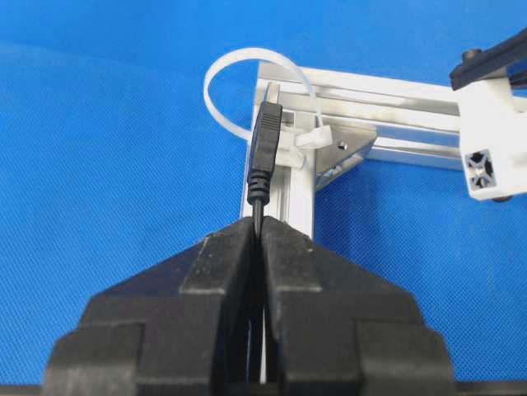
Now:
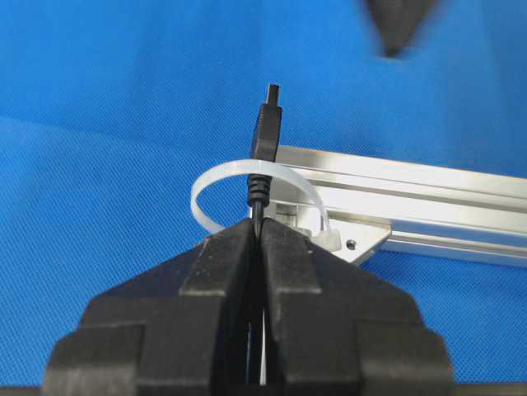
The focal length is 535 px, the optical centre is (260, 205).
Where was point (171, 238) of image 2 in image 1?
[182, 147]
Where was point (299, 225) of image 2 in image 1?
[295, 128]
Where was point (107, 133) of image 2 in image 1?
[124, 59]
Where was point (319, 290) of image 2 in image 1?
on the gripper
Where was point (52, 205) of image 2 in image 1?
[76, 118]
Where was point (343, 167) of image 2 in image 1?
[337, 81]
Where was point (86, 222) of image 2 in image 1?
[106, 132]
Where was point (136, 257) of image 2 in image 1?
[151, 162]
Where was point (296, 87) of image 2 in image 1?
[297, 23]
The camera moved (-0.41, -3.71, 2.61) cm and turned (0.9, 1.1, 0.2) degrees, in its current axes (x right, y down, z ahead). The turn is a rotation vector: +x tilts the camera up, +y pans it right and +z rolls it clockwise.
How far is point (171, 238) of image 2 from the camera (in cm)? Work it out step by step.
Same point in image 1: (182, 147)
Lens distortion: small
Corrected for the turn = (182, 147) rotated by (-0.9, -1.1, -0.2) degrees = (171, 156)
Parallax in y = 156 - 238 = -82 px
Pixels from centre = 156 - 205 = -49 px
Depth = (focal length × move down - pixels from centre × move ahead) / parallax = (535 × (-3.71) - (-49) × 2.61) / (-82) = (-1984.85 - (-127.89)) / (-82) = -1856.96 / (-82) = 22.6 cm
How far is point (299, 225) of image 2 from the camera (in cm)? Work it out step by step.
Same point in image 1: (295, 128)
Lens distortion: small
Corrected for the turn = (295, 128) rotated by (-0.9, -1.1, -0.2) degrees = (284, 137)
Parallax in y = 137 - 225 = -88 px
Pixels from centre = 137 - 205 = -68 px
Depth = (focal length × move down - pixels from centre × move ahead) / parallax = (535 × (-3.71) - (-68) × 2.61) / (-88) = (-1984.85 - (-177.48)) / (-88) = -1807.37 / (-88) = 20.5 cm
